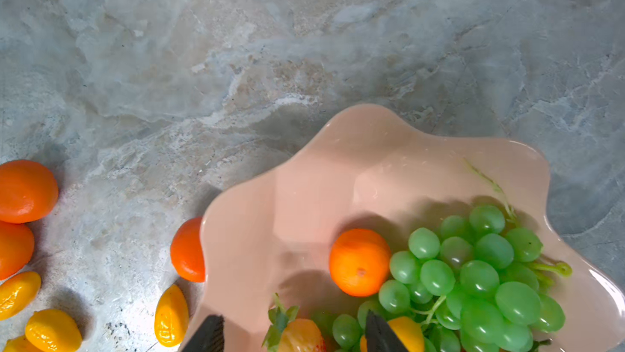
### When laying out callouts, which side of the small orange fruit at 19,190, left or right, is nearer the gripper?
Right

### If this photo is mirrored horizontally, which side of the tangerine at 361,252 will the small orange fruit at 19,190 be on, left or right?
Right

